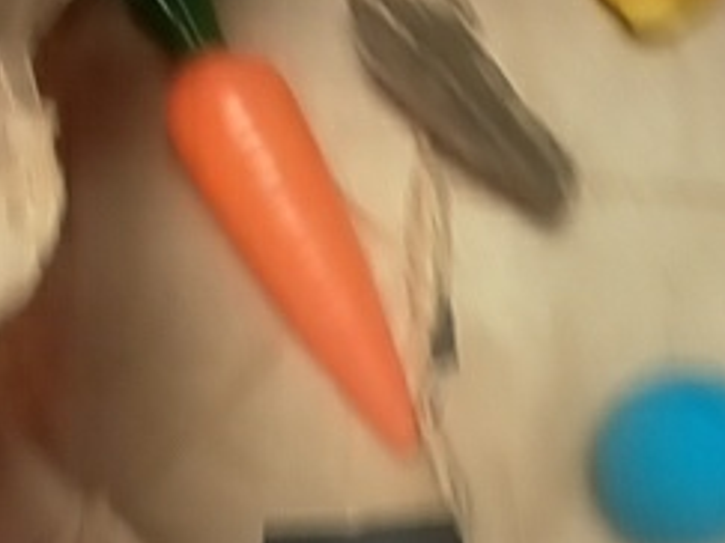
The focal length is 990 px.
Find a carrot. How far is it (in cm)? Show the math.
Location: (240, 129)
Edge pixels: (218, 221), (327, 166)
Span in the image = √((327 − 218)² + (221 − 166)²) = 122 px
Physical span ≈ 2.7 cm
Depth = focal length × physical span / span in the image = 990 × 2.7 / 122 = 21.9 cm
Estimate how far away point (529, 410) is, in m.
0.236
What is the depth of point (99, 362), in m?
0.238
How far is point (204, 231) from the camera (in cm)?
23.6
